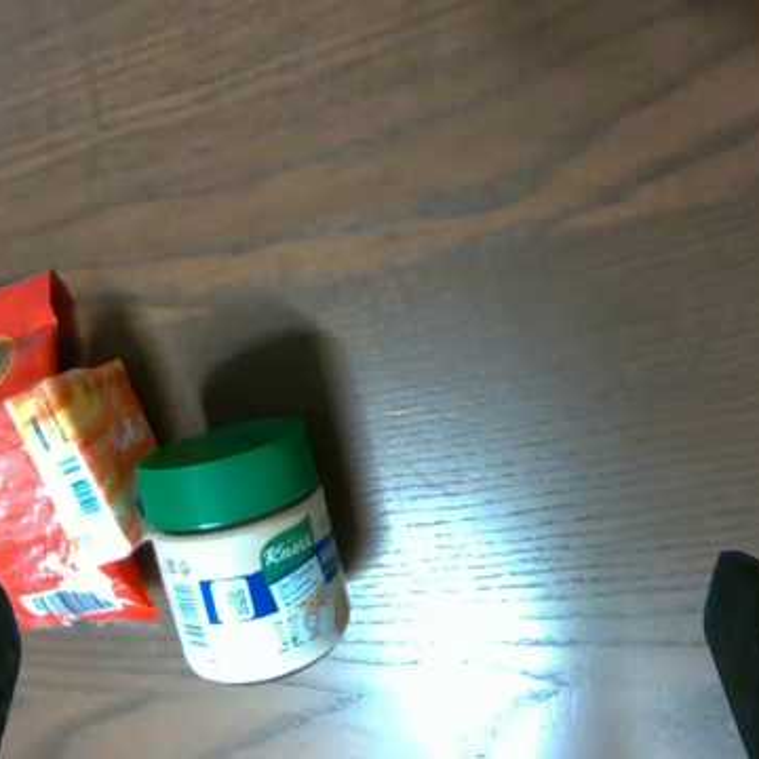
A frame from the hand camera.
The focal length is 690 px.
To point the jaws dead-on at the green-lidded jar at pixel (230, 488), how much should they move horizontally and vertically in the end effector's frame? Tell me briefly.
The gripper should go 3.9 centimetres left and 5.9 centimetres down.
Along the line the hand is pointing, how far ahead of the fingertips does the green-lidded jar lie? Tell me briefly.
Approximately 12.3 centimetres.
